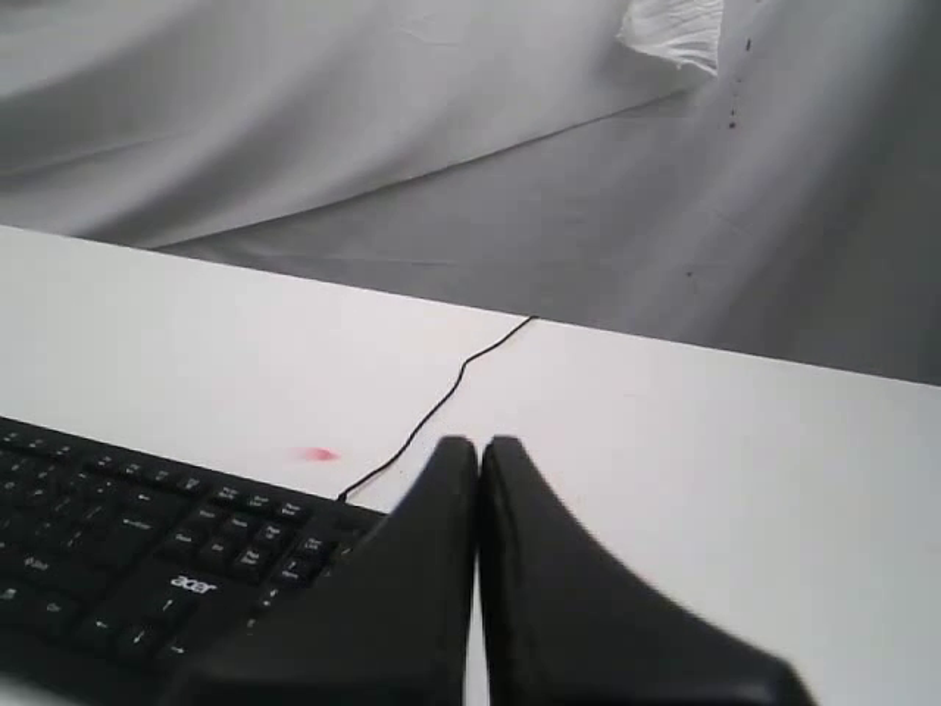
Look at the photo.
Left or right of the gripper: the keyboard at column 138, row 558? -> left
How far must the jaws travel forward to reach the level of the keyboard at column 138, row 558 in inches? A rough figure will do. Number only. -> 8
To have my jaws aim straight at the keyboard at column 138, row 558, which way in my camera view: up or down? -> down
